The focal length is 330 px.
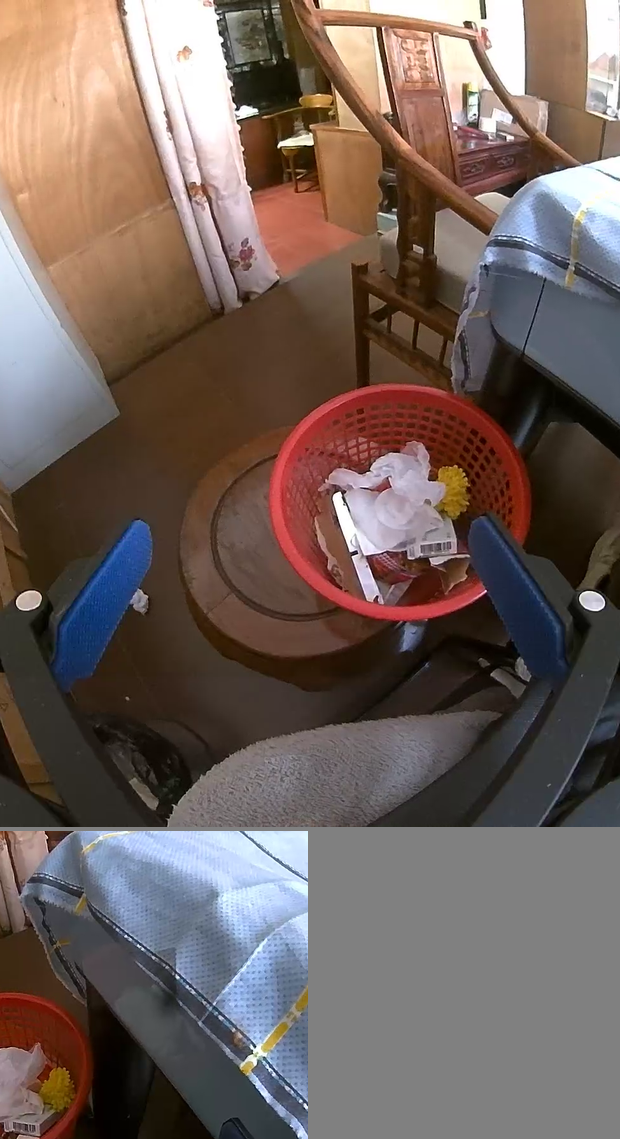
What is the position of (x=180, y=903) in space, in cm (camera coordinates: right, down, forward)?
(1.3, -3.8, 15.0)

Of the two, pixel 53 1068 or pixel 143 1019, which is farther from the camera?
pixel 53 1068

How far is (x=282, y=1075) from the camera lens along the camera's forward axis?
10.6cm

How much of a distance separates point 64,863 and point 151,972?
0.381 feet

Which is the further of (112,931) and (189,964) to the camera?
(112,931)

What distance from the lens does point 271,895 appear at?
14.9 cm

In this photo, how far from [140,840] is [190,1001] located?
0.117m

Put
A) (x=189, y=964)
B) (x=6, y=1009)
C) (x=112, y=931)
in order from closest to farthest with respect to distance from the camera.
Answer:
1. (x=189, y=964)
2. (x=112, y=931)
3. (x=6, y=1009)

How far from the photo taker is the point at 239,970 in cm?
12.3

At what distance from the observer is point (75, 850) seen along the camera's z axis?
0.202 metres

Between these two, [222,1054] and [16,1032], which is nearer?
[222,1054]

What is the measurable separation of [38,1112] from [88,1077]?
0.094 meters

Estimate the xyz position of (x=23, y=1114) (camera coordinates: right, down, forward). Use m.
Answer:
(-0.139, 0.139, 0.315)

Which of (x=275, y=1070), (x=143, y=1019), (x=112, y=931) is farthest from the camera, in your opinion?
(x=143, y=1019)

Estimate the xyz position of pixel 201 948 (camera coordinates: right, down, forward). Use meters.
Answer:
(0.020, -0.015, 0.135)

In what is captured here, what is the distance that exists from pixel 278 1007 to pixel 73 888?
0.152 metres

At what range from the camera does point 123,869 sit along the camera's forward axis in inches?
6.81

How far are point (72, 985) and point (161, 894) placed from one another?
22.1 centimetres

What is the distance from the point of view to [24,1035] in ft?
1.237

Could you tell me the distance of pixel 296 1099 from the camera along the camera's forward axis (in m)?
0.102

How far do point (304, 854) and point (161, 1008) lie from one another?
19.8cm

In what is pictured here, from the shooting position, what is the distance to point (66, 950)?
0.930ft

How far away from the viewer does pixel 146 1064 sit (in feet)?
1.330
